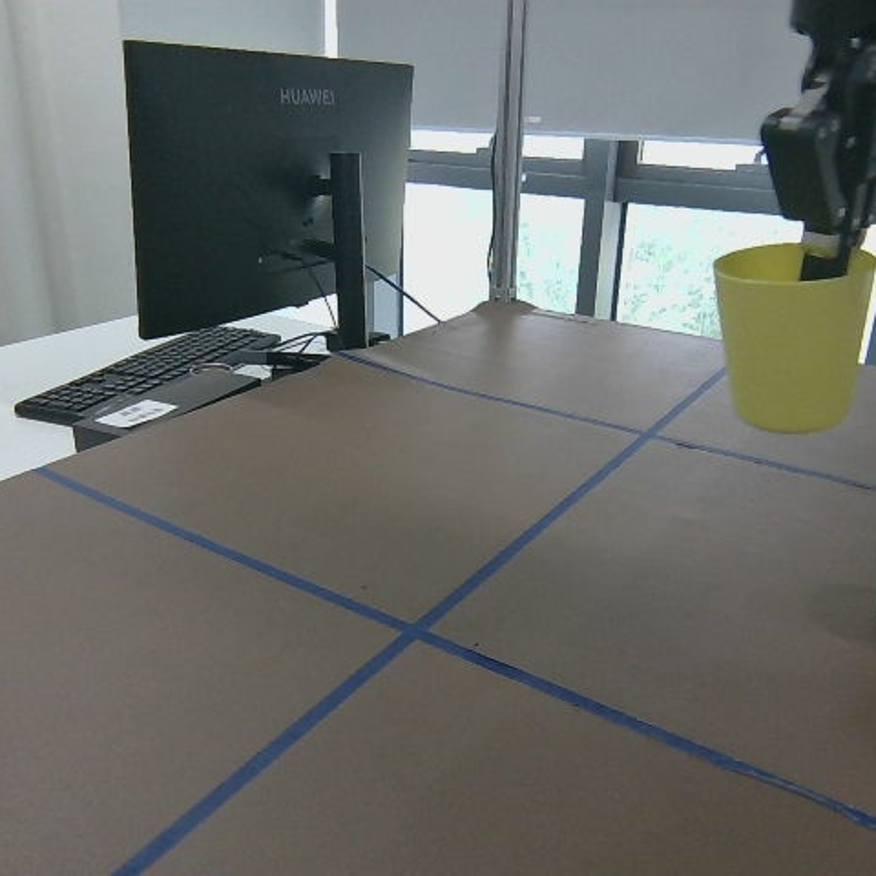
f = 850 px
### how far away is the yellow cup from the camera in this shot
Reply in plain English.
43.8 centimeters, roughly.

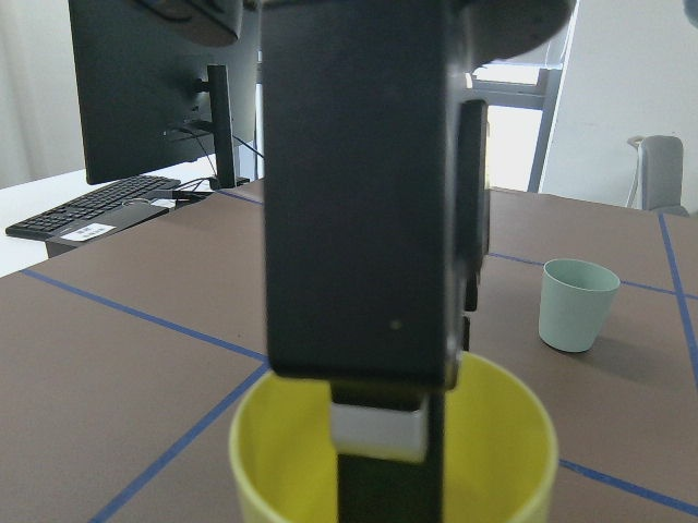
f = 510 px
### how far away is the yellow cup at <500, 449> from the camera in this shot
Reply in plain English.
13.9 centimeters, roughly.

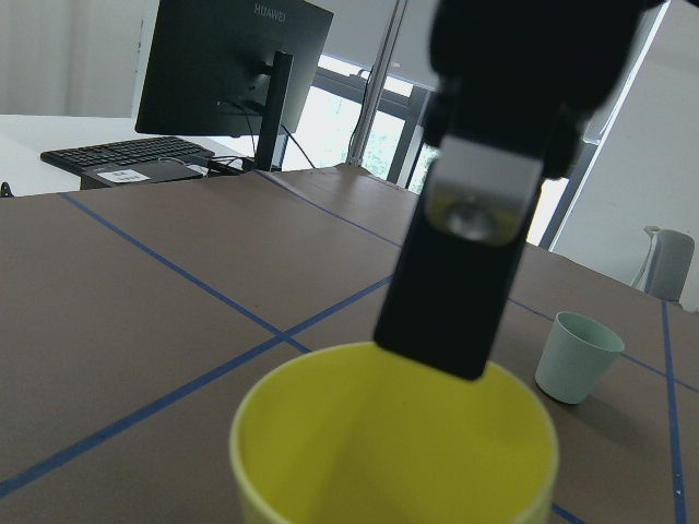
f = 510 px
### how far away is the yellow cup at <355, 433> from the camera in this shot
Reply in plain English.
13.7 centimeters, roughly.

